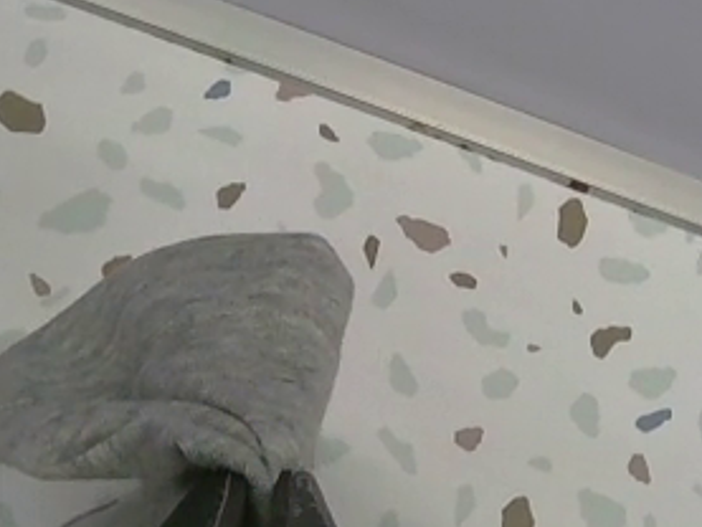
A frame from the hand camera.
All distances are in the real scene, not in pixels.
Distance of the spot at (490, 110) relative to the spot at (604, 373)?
about 112 mm

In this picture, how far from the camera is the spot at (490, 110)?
about 397 mm

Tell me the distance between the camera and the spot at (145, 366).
about 177 mm

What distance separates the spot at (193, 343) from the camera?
about 174 mm

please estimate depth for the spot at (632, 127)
about 404 mm

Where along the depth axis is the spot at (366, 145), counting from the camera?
about 371 mm

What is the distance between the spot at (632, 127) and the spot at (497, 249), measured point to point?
about 82 mm

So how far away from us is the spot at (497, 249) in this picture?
about 373 mm

